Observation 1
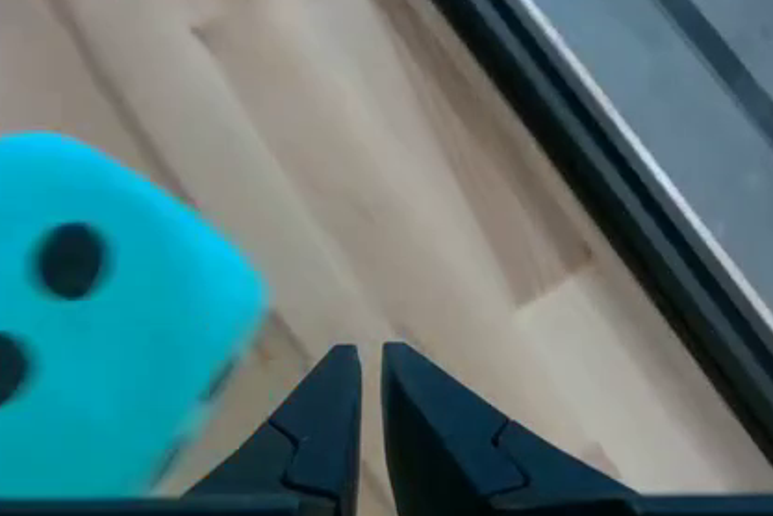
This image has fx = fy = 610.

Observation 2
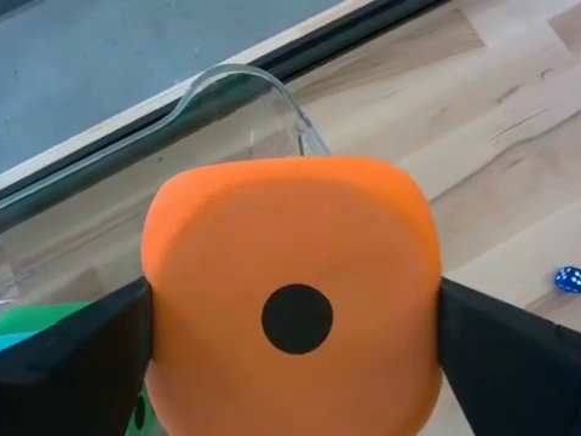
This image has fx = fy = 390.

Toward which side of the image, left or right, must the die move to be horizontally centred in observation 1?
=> right
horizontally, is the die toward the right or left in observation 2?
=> right
